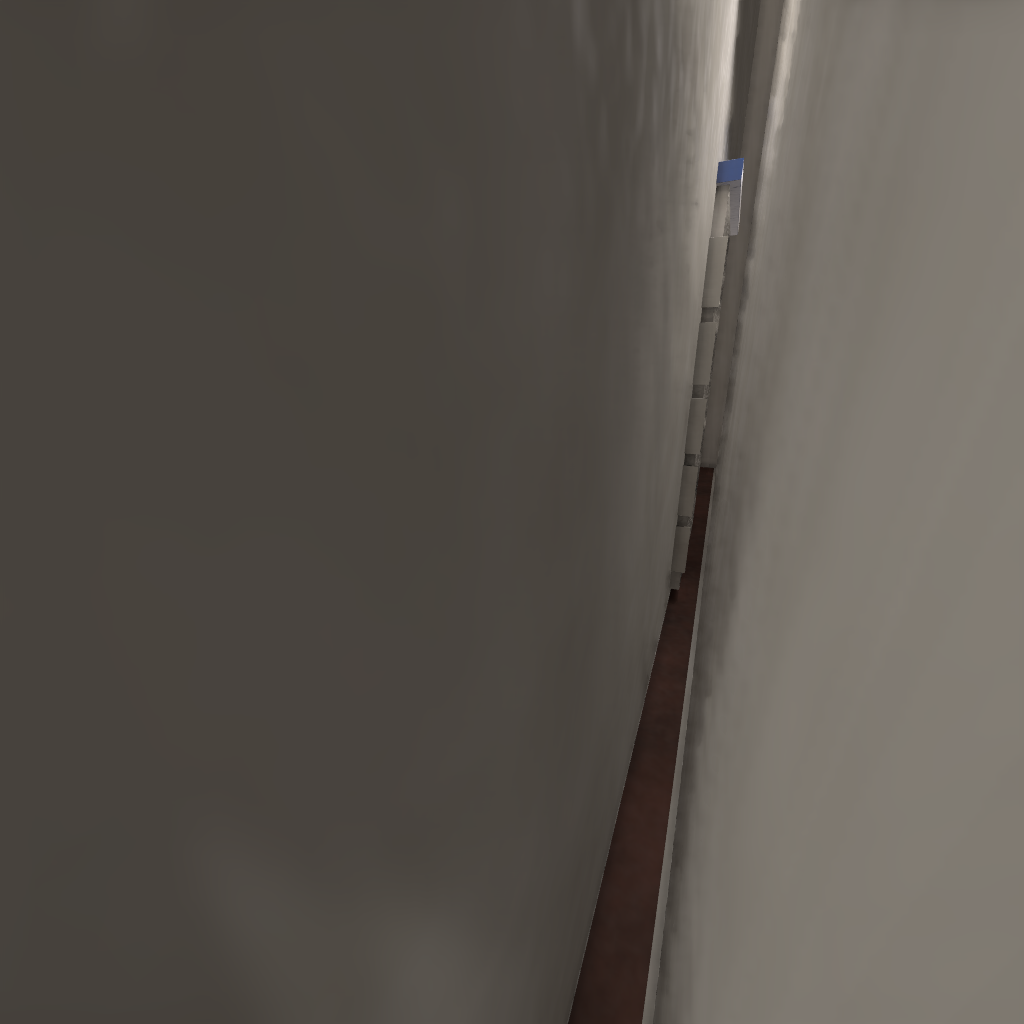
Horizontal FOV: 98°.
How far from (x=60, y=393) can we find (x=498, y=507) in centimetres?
23.2

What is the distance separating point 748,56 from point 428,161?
4.232m

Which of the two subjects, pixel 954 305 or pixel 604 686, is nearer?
pixel 954 305

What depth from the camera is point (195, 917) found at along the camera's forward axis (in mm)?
142

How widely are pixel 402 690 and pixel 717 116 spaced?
1977mm

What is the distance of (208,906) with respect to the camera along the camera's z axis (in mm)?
146

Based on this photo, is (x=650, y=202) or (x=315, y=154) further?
(x=650, y=202)

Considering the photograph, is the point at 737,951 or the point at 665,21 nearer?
the point at 737,951

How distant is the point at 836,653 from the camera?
0.399 ft

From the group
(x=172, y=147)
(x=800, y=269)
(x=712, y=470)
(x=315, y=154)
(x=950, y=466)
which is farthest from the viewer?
(x=712, y=470)

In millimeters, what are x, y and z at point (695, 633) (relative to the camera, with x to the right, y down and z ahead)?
(917, 607, 2210)

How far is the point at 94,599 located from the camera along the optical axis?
0.353ft

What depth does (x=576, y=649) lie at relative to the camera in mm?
584

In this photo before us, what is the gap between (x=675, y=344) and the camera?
3.882 feet

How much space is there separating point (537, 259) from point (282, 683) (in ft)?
1.001

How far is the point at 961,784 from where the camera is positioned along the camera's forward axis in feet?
0.204

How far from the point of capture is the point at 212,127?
0.118m

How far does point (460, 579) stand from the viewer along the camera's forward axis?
27.3 centimetres

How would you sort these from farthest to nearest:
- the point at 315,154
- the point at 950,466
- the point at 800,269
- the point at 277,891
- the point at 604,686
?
the point at 604,686 → the point at 800,269 → the point at 277,891 → the point at 315,154 → the point at 950,466

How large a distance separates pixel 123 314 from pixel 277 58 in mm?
94

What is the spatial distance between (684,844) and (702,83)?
61.03 inches

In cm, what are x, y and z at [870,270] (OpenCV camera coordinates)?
(11.4, -7.7, 14.0)

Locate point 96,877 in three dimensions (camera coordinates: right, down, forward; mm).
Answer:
(-109, 96, 116)
